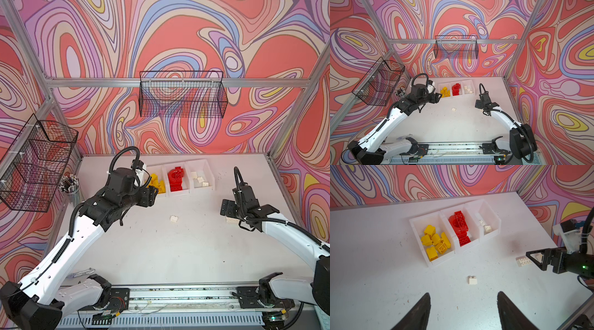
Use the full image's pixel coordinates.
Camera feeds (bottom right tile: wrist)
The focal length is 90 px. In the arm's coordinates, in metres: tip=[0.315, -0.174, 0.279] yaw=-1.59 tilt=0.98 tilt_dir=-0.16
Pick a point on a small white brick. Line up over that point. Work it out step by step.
Small white brick: pixel (472, 280)
Spot straight below the gripper: (446, 299)
Gap right in the image ≈ 0.095 m
Gap up in the image ≈ 0.061 m
Image right, in the arm's axes = (cos(yaw), sin(yaw)) = (cos(-1.59), sin(-1.59)) = (-0.019, -1.000)
Image up, in the arm's axes = (-sin(yaw), cos(yaw)) = (1.000, -0.019)
Move = gap right · image right + gap up · image up = 0.095 · (-0.019, -1.000) + 0.061 · (1.000, -0.019) = (0.059, -0.096) m
Goal = tip + move = (0.315, -0.174) + (0.059, -0.096) = (0.374, -0.270) m
Distance to move = √(0.059² + (-0.096)²) = 0.113 m
Lined up before moving (within 0.02 m)? 0.113 ≥ 0.02, so no
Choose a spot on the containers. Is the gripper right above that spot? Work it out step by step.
Containers: pixel (430, 263)
Spot straight below the gripper: (446, 299)
Gap right in the image ≈ -0.066 m
Gap up in the image ≈ 0.103 m
Image right, in the arm's axes = (cos(yaw), sin(yaw)) = (cos(-1.59), sin(-1.59)) = (-0.019, -1.000)
Image up, in the arm's axes = (-sin(yaw), cos(yaw)) = (1.000, -0.019)
Move = gap right · image right + gap up · image up = -0.066 · (-0.019, -1.000) + 0.103 · (1.000, -0.019) = (0.104, 0.064) m
Goal = tip + move = (0.315, -0.174) + (0.104, 0.064) = (0.419, -0.110) m
Distance to move = √(0.104² + 0.064²) = 0.122 m
Lined up (within 0.02 m)? 0.122 ≥ 0.02, so no
